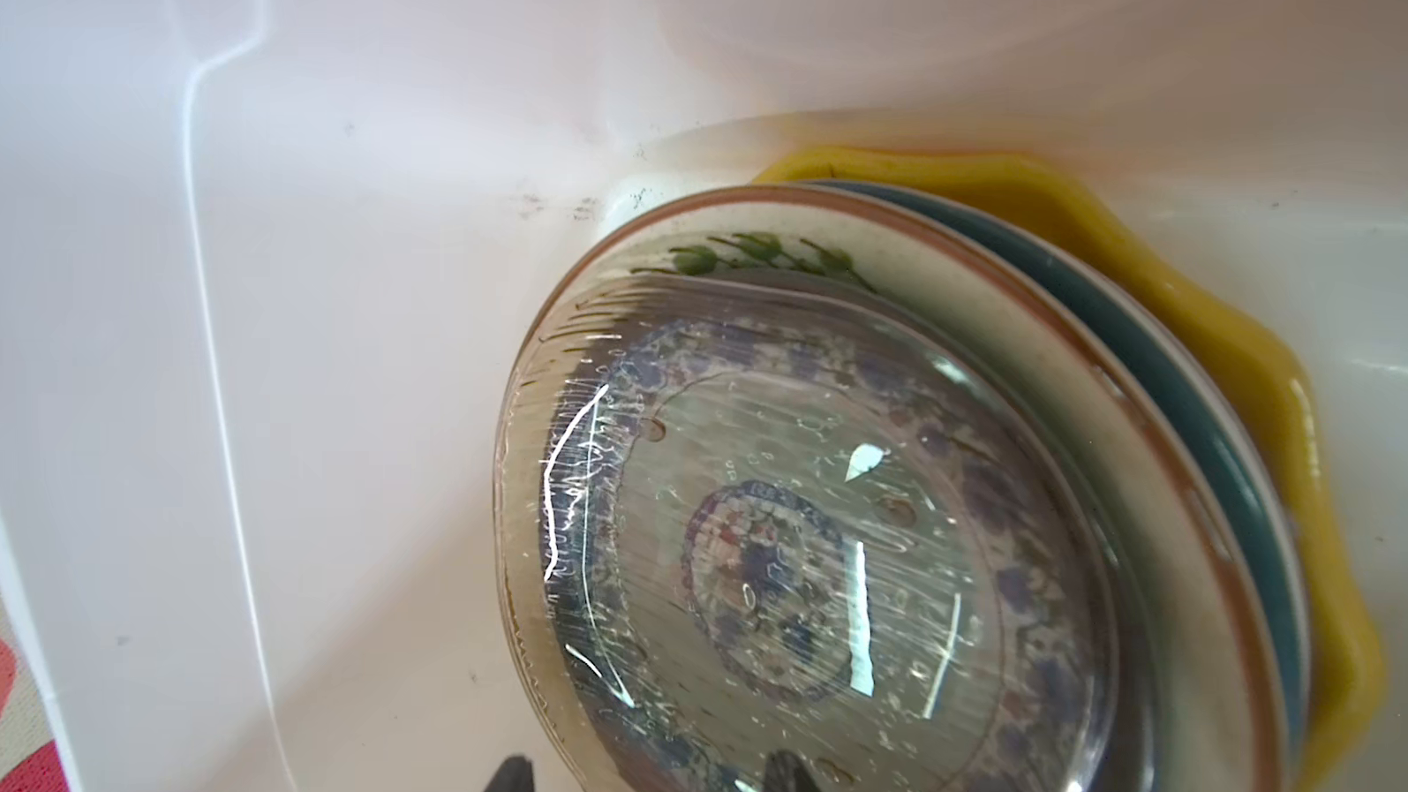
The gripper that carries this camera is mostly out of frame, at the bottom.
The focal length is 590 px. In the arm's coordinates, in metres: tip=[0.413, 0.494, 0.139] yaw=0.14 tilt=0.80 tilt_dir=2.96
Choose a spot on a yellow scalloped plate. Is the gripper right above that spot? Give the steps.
Yellow scalloped plate: at (1346, 665)
Where the gripper would land: (836, 622)
Error right in the picture ≈ 0.080 m
Error up in the picture ≈ 0.014 m, after correcting for the viewing angle (in raw pixels, the point is below the landing spot)
Picture right, in the arm's axes = (cos(yaw), sin(yaw)) = (cos(0.14), sin(0.14)) = (0.990, 0.140)
Picture up, in the arm's axes = (-sin(yaw), cos(yaw)) = (-0.140, 0.990)
Move = error right × picture right + error up × picture up = 0.080 × (0.990, 0.140) + 0.014 × (-0.140, 0.990) = (0.077, 0.025) m
Target = tip + move = (0.413, 0.494) + (0.077, 0.025) = (0.490, 0.519) m
Distance to move = √(0.077² + 0.025²) = 0.081 m
Lined up (within 0.02 m)? 0.081 ≥ 0.02, so no
